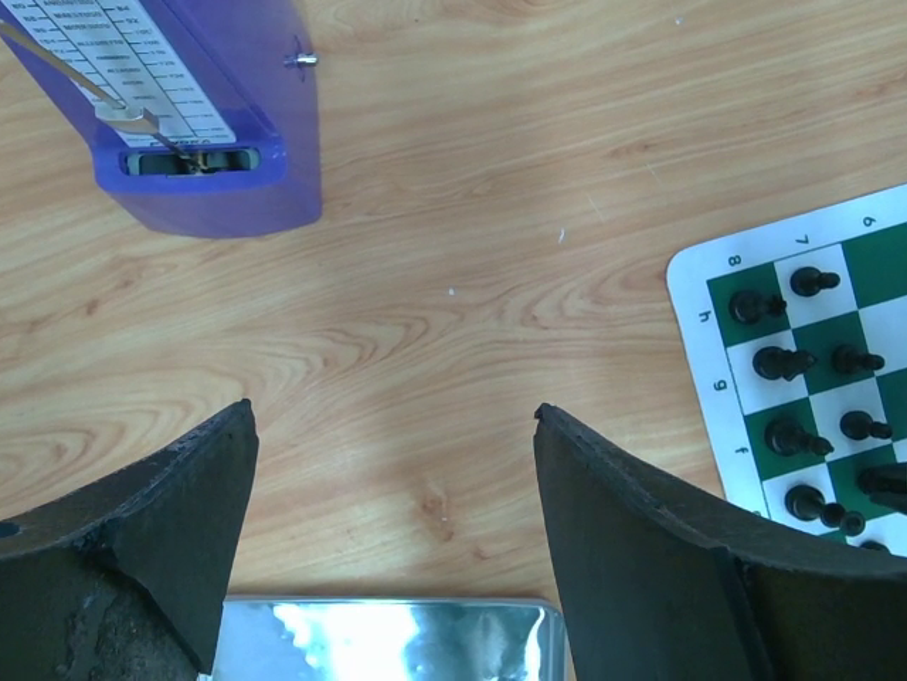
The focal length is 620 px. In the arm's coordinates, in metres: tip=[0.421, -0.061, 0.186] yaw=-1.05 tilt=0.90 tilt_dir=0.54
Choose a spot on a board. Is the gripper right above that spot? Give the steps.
Board: pixel (900, 240)
Where the gripper would land: (400, 382)
Error right in the picture ≈ 0.263 m
Error up in the picture ≈ 0.079 m
Picture right, in the arm's axes = (cos(yaw), sin(yaw)) = (cos(-1.05), sin(-1.05)) = (0.498, -0.867)
Picture up, in the arm's axes = (-sin(yaw), cos(yaw)) = (0.867, 0.498)
Move = error right · picture right + error up · picture up = 0.263 · (0.498, -0.867) + 0.079 · (0.867, 0.498) = (0.199, -0.189) m
Goal = tip + move = (0.421, -0.061) + (0.199, -0.189) = (0.620, -0.250) m
Distance to move = √(0.199² + (-0.189)²) = 0.274 m
Lined up (within 0.02 m)? 0.274 ≥ 0.02, so no
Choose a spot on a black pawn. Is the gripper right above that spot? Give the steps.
Black pawn: pixel (808, 280)
Where the gripper would land: (400, 382)
Error right in the picture ≈ 0.209 m
Error up in the picture ≈ 0.055 m
Picture right, in the arm's axes = (cos(yaw), sin(yaw)) = (cos(-1.05), sin(-1.05)) = (0.498, -0.867)
Picture up, in the arm's axes = (-sin(yaw), cos(yaw)) = (0.867, 0.498)
Move = error right · picture right + error up · picture up = 0.209 · (0.498, -0.867) + 0.055 · (0.867, 0.498) = (0.152, -0.154) m
Goal = tip + move = (0.421, -0.061) + (0.152, -0.154) = (0.573, -0.215) m
Distance to move = √(0.152² + (-0.154)²) = 0.216 m
Lined up (within 0.02 m)? 0.216 ≥ 0.02, so no
